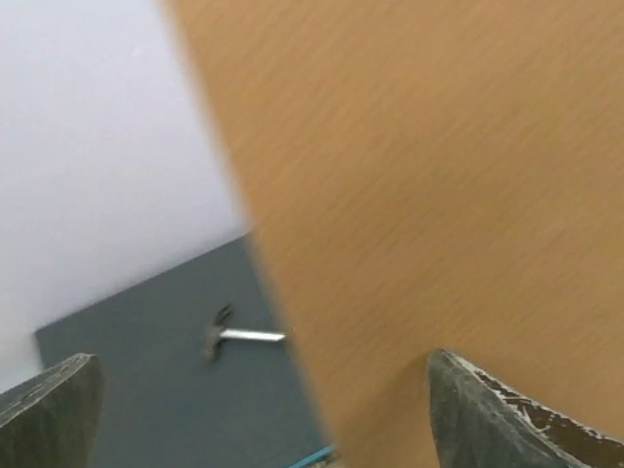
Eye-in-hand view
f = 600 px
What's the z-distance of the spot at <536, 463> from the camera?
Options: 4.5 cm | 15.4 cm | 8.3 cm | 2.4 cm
8.3 cm
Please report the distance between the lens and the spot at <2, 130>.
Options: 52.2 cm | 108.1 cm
52.2 cm
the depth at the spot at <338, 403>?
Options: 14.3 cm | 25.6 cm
14.3 cm
